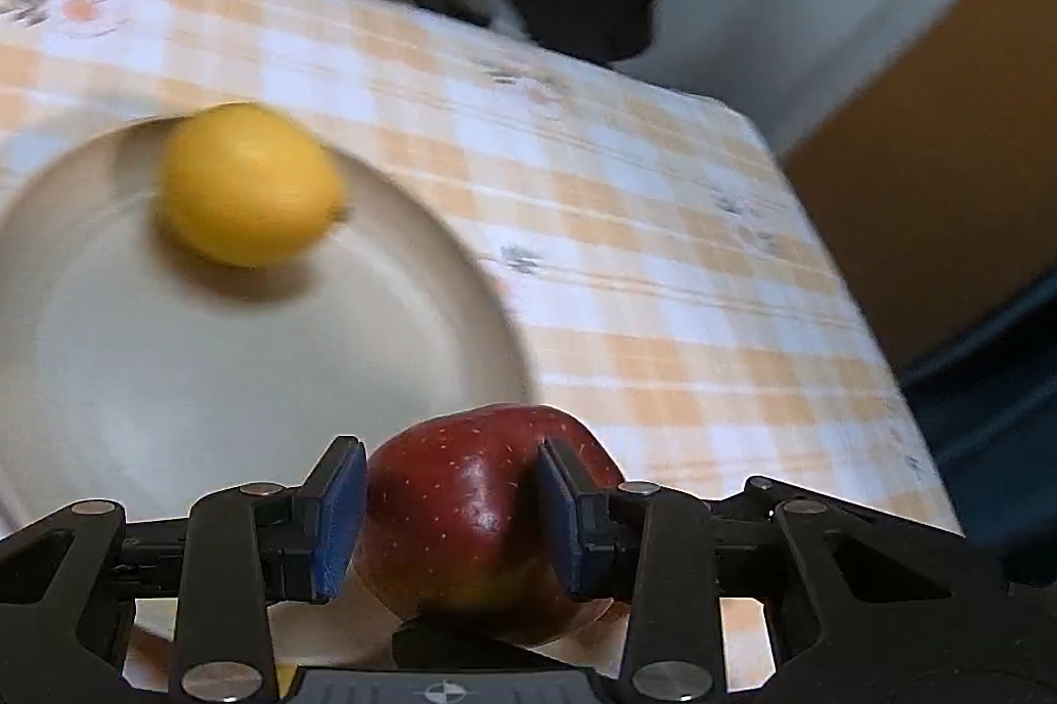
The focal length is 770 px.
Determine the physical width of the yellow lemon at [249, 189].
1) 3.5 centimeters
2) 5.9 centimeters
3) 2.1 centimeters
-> 2
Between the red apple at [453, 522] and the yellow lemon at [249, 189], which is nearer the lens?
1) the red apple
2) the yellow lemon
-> 1
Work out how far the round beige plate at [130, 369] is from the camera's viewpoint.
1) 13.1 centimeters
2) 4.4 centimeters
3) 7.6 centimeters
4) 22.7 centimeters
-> 4
